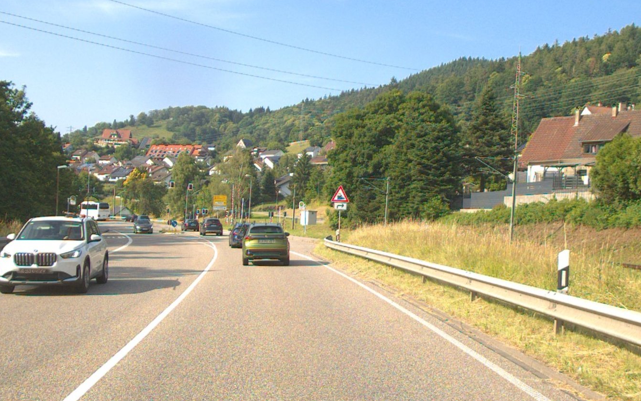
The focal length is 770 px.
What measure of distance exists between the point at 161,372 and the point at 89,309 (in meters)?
6.16

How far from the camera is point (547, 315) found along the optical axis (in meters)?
10.3

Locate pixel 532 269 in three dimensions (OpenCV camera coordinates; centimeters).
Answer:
(444, 137, 1625)

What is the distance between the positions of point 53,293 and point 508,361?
36.5 ft

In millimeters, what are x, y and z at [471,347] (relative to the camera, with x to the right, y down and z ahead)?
(1890, 1756, 9686)

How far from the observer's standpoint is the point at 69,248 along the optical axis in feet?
56.9

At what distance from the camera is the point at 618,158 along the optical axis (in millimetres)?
57877

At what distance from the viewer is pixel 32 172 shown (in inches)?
2501

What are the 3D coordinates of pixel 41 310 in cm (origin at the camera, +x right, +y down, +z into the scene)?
(-485, 183, 1337)

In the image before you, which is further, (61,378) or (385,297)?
(385,297)

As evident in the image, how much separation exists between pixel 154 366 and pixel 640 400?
480 cm

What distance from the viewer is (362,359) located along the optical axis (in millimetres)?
8709

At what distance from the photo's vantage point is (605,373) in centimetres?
714

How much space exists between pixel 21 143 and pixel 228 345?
49.9 metres

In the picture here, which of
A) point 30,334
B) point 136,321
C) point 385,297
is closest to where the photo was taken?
point 30,334

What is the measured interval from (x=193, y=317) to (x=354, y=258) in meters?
15.8

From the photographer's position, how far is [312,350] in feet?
30.8

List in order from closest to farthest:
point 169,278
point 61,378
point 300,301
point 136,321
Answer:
point 61,378 → point 136,321 → point 300,301 → point 169,278

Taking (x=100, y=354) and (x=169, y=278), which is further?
(x=169, y=278)

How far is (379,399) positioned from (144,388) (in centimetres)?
219

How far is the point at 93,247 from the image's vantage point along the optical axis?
17.9 metres

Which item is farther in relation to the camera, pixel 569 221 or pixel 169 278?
pixel 569 221

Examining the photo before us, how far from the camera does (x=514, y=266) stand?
56.4 ft
